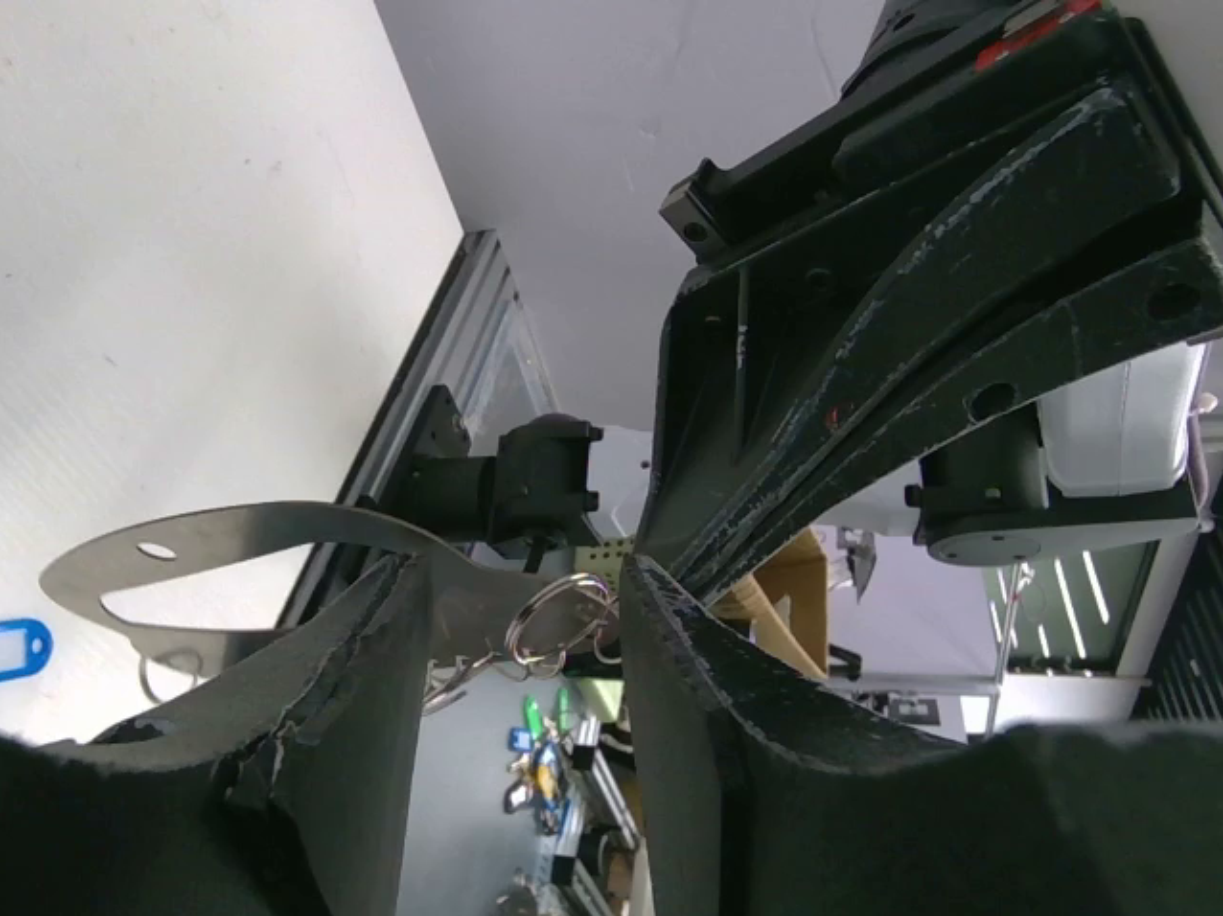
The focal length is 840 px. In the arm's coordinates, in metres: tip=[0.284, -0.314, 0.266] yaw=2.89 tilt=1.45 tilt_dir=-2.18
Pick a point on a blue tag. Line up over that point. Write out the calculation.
Blue tag: pixel (2, 650)
Spot straight below the gripper: left of the picture
Offset right in the picture ~ 0.096 m
Offset up in the picture ~ 0.001 m
Picture right, in the arm's axes = (cos(yaw), sin(yaw)) = (cos(2.89), sin(2.89)) = (-0.969, 0.249)
Picture up, in the arm's axes = (-sin(yaw), cos(yaw)) = (-0.249, -0.969)
Move = offset right * picture right + offset up * picture up = 0.096 * (-0.969, 0.249) + 0.001 * (-0.249, -0.969) = (-0.093, 0.023) m
Goal = tip + move = (0.284, -0.314) + (-0.093, 0.023) = (0.191, -0.291) m
Length of the move = sqrt((-0.093)**2 + 0.023**2) = 0.096 m
Lined up already (within 0.02 m)? 0.096 >= 0.02, so no
